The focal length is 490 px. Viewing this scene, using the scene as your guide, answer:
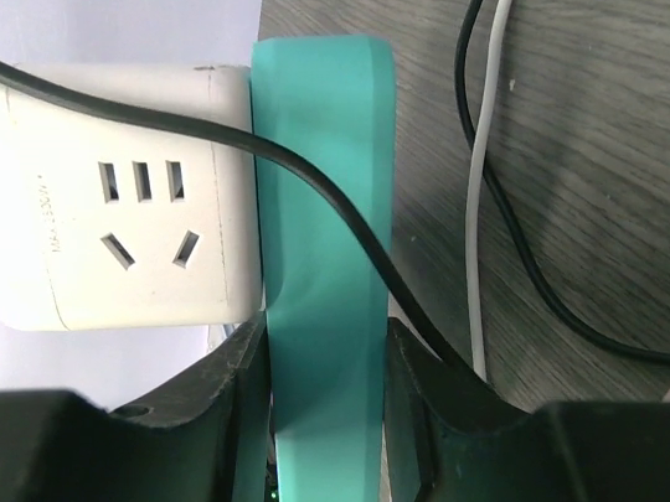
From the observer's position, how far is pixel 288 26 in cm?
32.7

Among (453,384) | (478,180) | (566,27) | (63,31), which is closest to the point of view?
(453,384)

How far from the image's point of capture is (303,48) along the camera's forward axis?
0.336 feet

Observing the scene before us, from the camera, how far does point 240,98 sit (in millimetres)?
99

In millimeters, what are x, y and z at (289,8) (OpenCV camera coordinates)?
(-30, -160, 324)

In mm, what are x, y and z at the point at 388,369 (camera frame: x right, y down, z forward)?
(14, 31, 124)

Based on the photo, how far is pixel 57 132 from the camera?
0.309ft

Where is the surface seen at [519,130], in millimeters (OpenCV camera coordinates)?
(56, -36, 147)

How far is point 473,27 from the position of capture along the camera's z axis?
0.536 ft

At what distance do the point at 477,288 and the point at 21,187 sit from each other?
13.1 centimetres

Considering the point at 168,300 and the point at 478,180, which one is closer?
the point at 168,300

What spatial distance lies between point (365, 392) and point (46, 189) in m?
0.09

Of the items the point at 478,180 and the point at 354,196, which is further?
the point at 478,180

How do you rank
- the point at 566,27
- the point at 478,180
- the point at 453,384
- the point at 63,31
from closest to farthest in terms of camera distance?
the point at 453,384 < the point at 566,27 < the point at 478,180 < the point at 63,31

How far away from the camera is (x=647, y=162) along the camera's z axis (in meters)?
0.11

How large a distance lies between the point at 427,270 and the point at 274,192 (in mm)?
101

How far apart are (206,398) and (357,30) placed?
20.8 cm

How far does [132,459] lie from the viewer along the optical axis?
46 mm

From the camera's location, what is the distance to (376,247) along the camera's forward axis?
0.10 meters

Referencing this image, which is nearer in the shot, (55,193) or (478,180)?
(55,193)

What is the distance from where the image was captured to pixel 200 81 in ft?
0.31
